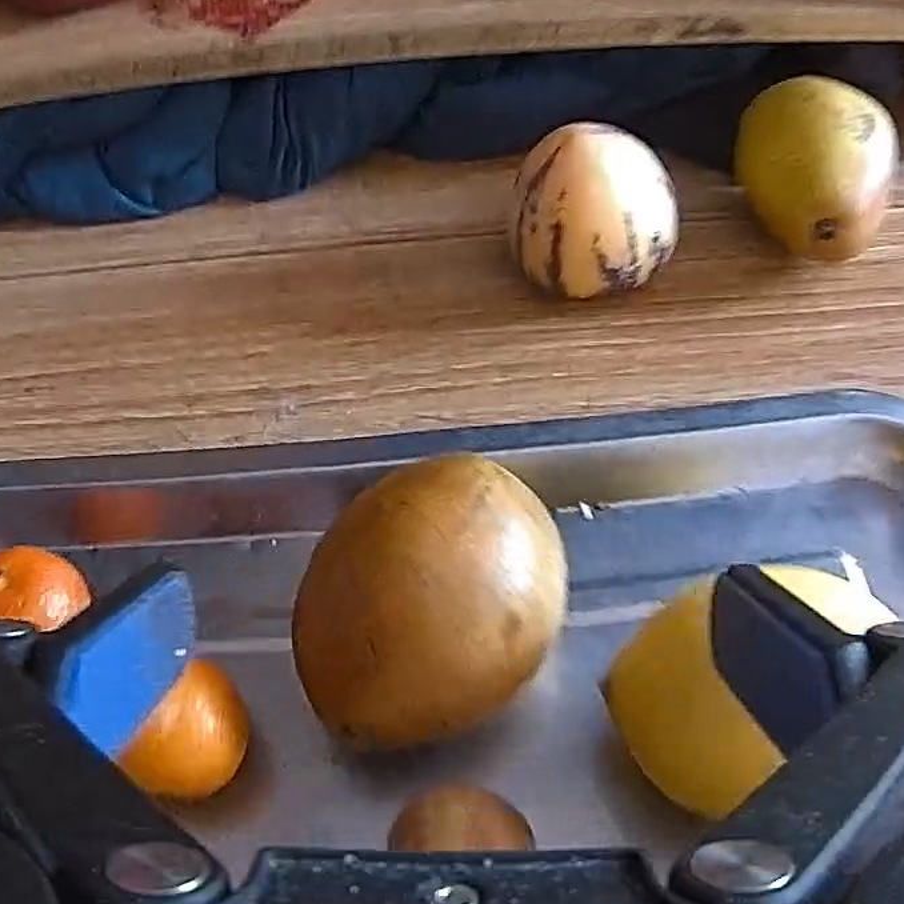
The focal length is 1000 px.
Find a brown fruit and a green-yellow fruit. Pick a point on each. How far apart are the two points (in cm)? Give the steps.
Brown fruit: at (428, 610), depth ~ 19.2 cm
Green-yellow fruit: at (814, 140), depth ~ 29.6 cm
Difference across the image ~ 16.6 cm
Depth difference = 29.6 - 19.2 = 10.4 cm
Distance = sqrt(difference across the image**2 + depth difference**2) = sqrt(16.6**2 + 10.4**2) = 19.6 cm
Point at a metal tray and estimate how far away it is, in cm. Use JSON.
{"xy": [880, 483], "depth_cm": 25.4}
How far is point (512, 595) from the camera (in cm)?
19.5
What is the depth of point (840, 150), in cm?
29.2
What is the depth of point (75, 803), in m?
0.06
